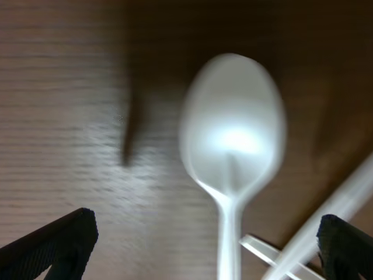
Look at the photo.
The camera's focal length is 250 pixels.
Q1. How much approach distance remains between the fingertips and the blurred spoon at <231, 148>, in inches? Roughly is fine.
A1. 1 inch.

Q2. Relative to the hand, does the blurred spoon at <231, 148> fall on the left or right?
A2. Right.

